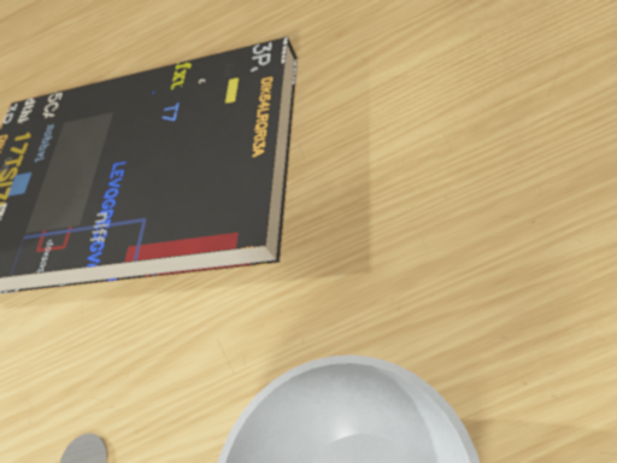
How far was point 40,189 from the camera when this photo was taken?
13.51 inches

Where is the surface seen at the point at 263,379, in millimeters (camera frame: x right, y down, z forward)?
(-20, 66, 254)

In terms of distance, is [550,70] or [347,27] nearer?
[550,70]

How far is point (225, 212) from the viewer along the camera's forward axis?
0.937 ft

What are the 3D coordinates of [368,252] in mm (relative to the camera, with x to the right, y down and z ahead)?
(28, 10, 269)

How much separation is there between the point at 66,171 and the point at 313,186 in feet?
0.508

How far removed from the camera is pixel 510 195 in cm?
25.9

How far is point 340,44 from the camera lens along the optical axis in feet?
1.142

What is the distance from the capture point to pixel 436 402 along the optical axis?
0.631 feet

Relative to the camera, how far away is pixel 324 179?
300 mm

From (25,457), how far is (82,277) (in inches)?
3.65

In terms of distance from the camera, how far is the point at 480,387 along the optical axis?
0.222m

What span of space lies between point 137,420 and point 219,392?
1.66 inches

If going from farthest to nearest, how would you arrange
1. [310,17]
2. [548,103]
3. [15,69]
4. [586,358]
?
[15,69] → [310,17] → [548,103] → [586,358]

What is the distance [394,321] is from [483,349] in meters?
0.039

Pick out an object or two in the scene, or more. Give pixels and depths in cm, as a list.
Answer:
- coin (86, 450): 26.3 cm
- book (150, 171): 31.9 cm

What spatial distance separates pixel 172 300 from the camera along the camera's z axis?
29.2cm

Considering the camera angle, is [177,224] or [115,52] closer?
[177,224]
